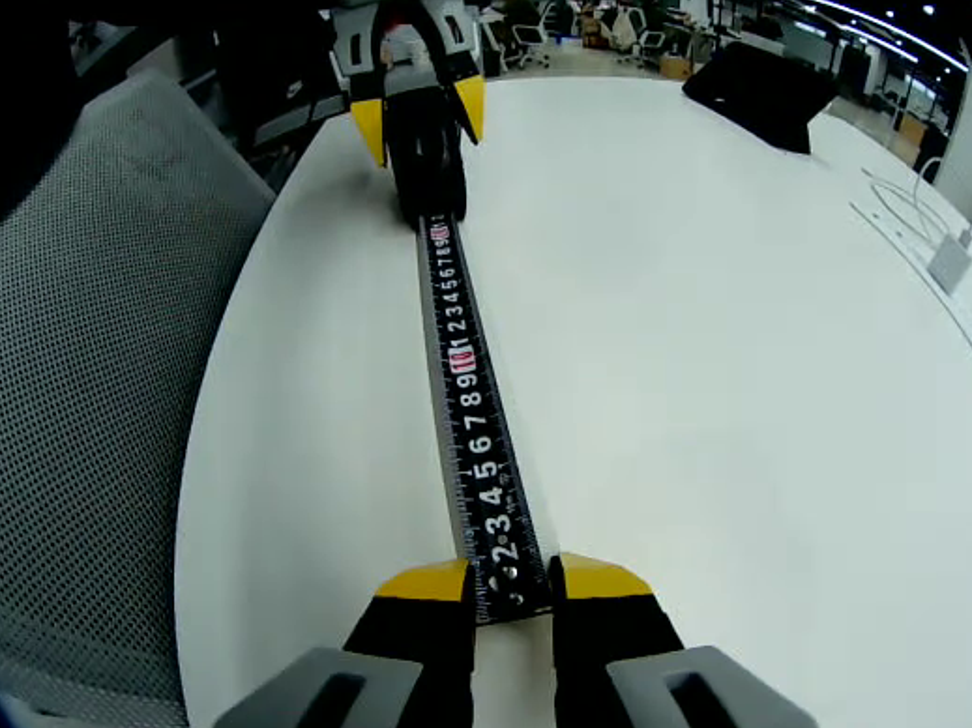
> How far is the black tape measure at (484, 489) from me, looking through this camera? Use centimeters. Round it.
13 centimeters.
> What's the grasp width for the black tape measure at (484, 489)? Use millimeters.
25 millimeters.
